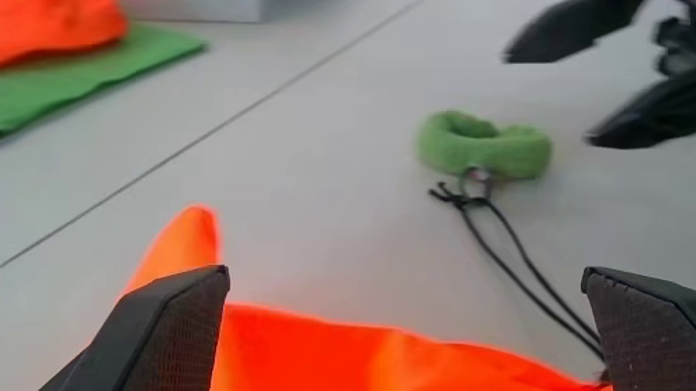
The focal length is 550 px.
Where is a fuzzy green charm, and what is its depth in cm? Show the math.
Pixel: (458, 140)
Endpoints: (419, 135), (548, 162)
Span in pixels = √((548 − 419)² + (162 − 135)²) = 132 px
Actual span ≈ 7.4 cm
Distance = focal length × actual span ÷ span in pixels = 550 × 7.4 ÷ 132 = 30.8 cm
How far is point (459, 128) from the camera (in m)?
0.33
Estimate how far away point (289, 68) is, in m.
0.43
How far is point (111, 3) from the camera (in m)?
0.46
